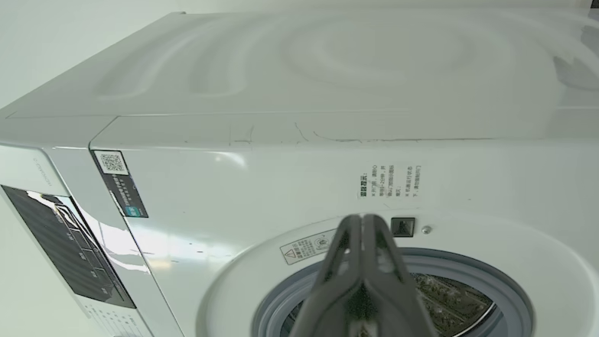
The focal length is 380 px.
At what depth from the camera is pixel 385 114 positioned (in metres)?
0.314

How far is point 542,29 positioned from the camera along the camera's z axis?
54.4 centimetres

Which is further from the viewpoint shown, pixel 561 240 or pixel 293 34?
pixel 293 34

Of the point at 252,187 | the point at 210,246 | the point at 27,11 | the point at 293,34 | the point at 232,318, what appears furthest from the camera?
the point at 27,11

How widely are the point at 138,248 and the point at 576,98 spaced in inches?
16.60

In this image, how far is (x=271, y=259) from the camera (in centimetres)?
38.3

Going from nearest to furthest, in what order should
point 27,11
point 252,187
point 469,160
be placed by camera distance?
point 469,160 < point 252,187 < point 27,11

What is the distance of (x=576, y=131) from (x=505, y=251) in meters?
0.137

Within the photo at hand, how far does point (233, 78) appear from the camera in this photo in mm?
415

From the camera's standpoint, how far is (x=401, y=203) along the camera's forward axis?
11.90 inches

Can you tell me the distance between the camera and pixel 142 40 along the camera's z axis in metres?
0.556

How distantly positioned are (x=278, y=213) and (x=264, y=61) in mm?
210

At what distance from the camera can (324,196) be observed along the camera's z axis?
1.008 ft

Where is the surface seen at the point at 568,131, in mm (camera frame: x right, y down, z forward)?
(203, -30, 265)

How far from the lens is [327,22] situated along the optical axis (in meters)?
0.624

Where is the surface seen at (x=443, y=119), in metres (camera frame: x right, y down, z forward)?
(0.115, -0.040, 0.297)

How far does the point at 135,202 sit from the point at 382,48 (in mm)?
333

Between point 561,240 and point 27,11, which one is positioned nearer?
point 561,240

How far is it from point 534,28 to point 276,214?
19.75 inches

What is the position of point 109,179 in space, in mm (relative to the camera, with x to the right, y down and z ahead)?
(-150, 9, 328)

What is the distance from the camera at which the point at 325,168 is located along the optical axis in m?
0.293

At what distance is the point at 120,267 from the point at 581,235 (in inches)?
17.06

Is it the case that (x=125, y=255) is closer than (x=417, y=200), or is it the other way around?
(x=417, y=200)
